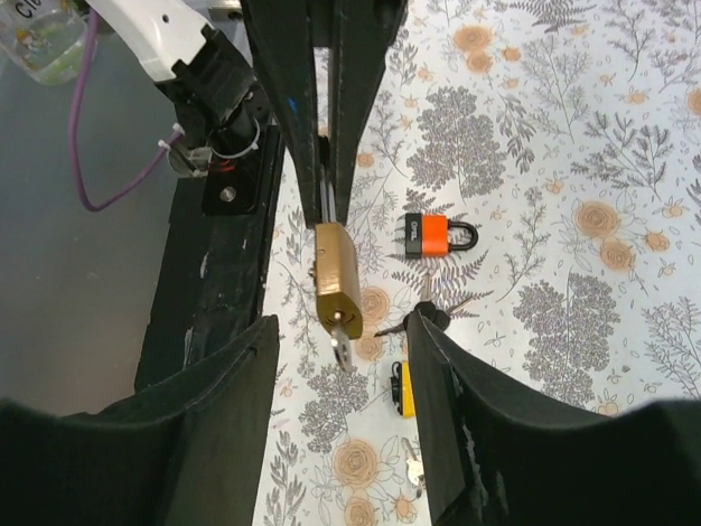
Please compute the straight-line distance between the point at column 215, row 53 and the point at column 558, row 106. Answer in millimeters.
367
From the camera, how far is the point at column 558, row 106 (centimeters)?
48.7
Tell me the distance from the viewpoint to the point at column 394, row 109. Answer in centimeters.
52.8
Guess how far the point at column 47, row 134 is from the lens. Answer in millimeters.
634
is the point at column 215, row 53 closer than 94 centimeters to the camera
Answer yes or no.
yes
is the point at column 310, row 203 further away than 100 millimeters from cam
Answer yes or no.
yes
